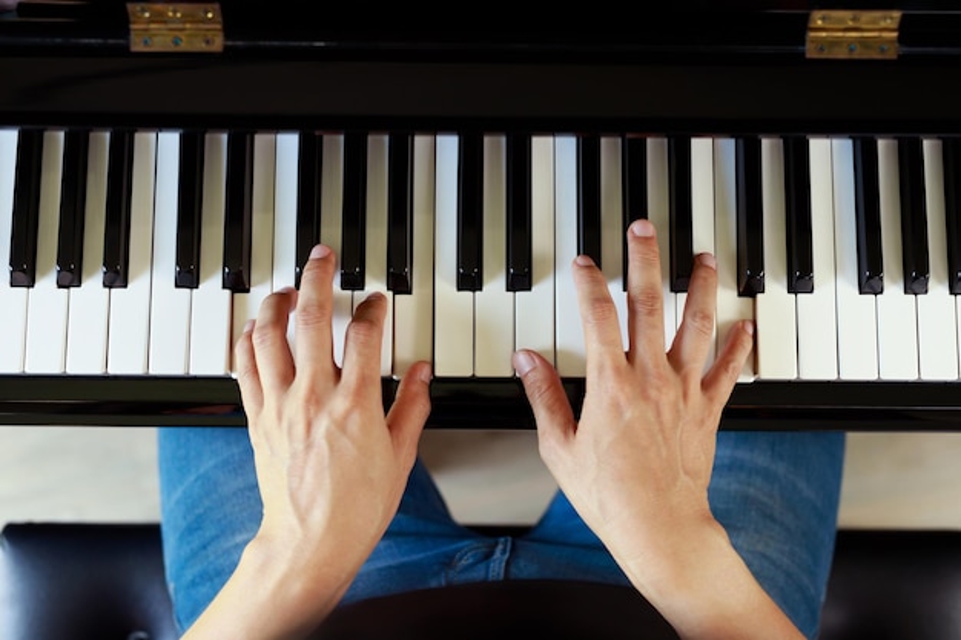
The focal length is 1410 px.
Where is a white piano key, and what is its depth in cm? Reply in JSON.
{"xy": [46, 270], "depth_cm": 85.3}
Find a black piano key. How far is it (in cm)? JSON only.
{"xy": [399, 214], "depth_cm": 84.9}
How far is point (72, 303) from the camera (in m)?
0.85
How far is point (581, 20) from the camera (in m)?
0.83
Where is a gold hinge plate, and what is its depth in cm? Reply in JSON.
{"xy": [854, 34], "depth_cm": 82.7}
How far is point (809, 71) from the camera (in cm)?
83.5
